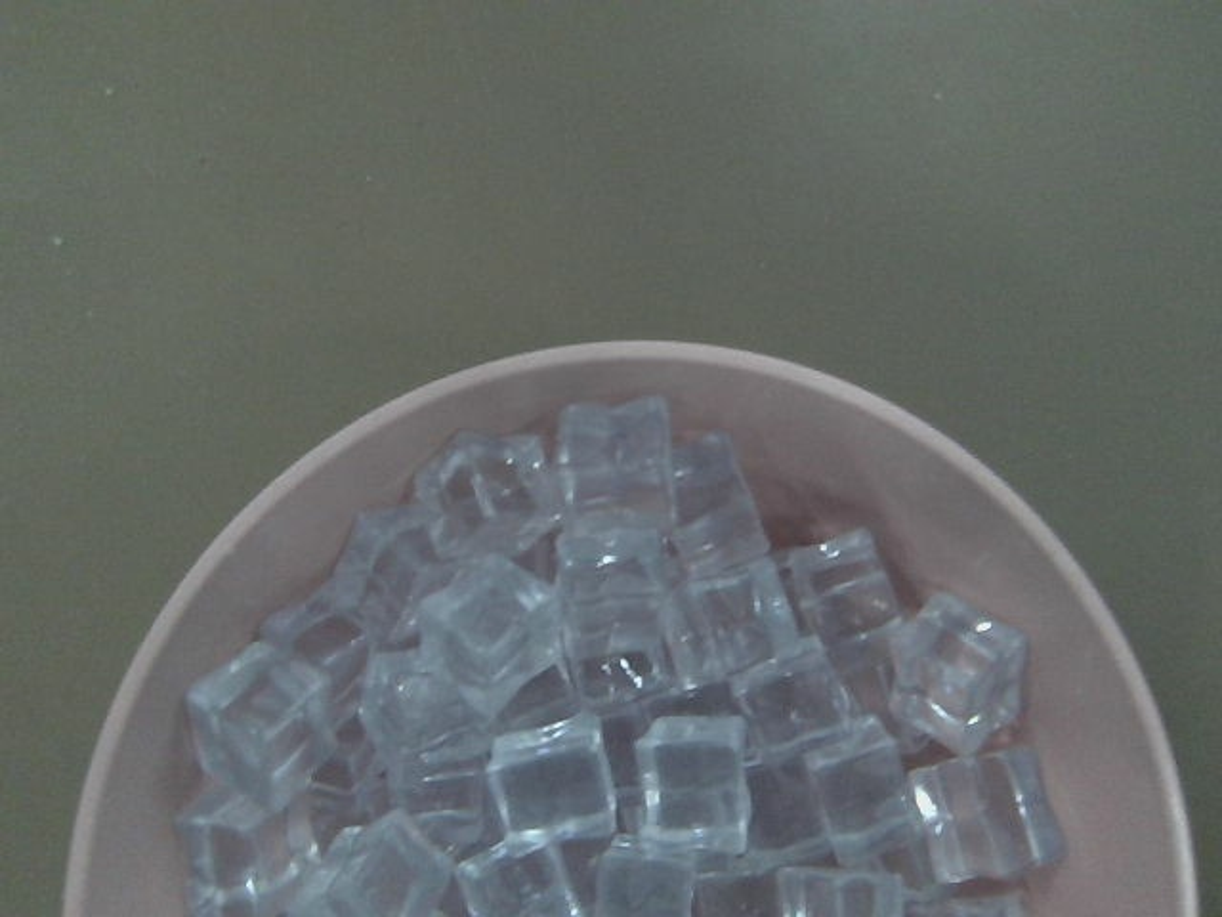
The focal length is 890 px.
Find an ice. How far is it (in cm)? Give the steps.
Pixel: (961, 660)
Edge pixels: (893, 641), (1019, 709)
Apparent span = √((1019 - 893)² + (709 - 641)²) = 143 px
True span ≈ 3.0 cm
Distance = focal length × true span / apparent span = 890 × 3.0 / 143 = 18.7 cm
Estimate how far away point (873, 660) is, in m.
0.20
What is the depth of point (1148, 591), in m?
0.26
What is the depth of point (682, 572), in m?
0.20
